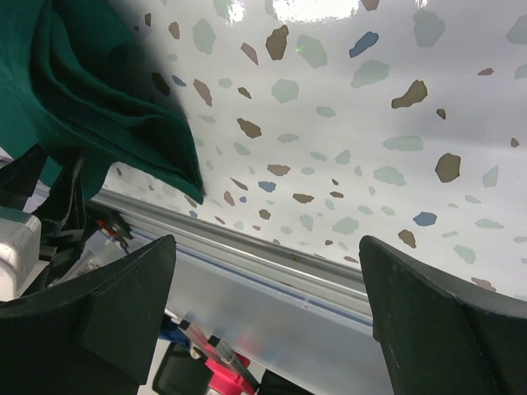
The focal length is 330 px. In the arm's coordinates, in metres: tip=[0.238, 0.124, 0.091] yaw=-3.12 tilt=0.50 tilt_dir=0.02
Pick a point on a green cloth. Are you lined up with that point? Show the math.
Green cloth: at (64, 99)
Going straight down, the gripper lands at: (335, 137)
Offset right in the picture ≈ -0.179 m
Offset up in the picture ≈ 0.003 m
Picture right, in the arm's axes = (cos(yaw), sin(yaw)) = (cos(-3.12), sin(-3.12)) = (-1.000, -0.022)
Picture up, in the arm's axes = (-sin(yaw), cos(yaw)) = (0.022, -1.000)
Move = offset right * picture right + offset up * picture up = -0.179 * (-1.000, -0.022) + 0.003 * (0.022, -1.000) = (0.179, 0.001) m
New position = tip + move = (0.238, 0.124) + (0.179, 0.001) = (0.417, 0.125) m
Length of the move = sqrt(0.179^2 + 0.001^2) = 0.179 m
Lined up (within 0.02 m)? 0.179 >= 0.02, so no
